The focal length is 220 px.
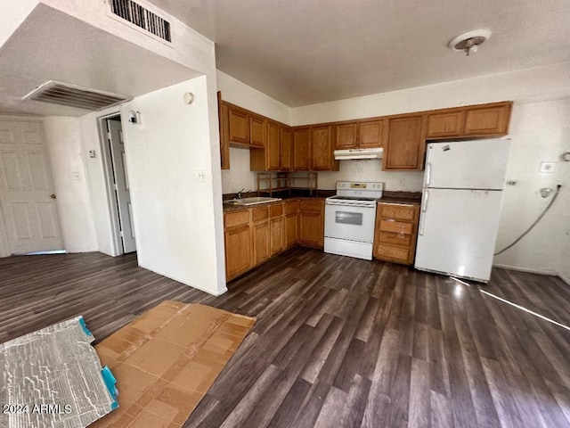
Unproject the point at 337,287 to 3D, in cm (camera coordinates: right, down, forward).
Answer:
(65, 91, 277)

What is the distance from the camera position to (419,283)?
2885mm

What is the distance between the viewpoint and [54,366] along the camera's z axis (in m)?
1.61

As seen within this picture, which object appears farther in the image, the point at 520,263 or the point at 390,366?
the point at 520,263

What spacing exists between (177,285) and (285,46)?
301cm

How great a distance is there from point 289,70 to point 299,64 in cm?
21

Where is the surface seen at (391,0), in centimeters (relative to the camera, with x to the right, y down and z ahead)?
(81, -162, 171)

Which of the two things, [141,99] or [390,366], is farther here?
[141,99]

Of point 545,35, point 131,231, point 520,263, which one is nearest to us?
point 545,35

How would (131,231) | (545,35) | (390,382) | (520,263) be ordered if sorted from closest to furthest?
1. (390,382)
2. (545,35)
3. (520,263)
4. (131,231)

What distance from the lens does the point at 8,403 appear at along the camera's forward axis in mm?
1335

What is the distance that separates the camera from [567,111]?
2834 millimetres

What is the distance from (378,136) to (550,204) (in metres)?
2.40

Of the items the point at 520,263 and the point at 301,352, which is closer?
the point at 301,352

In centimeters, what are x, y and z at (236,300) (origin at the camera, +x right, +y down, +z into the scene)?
(-54, 96, 248)

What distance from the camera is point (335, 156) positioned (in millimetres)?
3939

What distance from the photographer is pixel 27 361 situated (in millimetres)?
1658

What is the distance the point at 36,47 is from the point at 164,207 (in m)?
1.70

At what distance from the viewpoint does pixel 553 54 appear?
8.23 ft

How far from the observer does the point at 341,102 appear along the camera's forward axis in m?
4.08

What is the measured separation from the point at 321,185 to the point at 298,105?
1.63 metres

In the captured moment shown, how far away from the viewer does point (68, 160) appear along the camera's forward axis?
390 centimetres

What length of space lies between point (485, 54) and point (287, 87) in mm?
2418
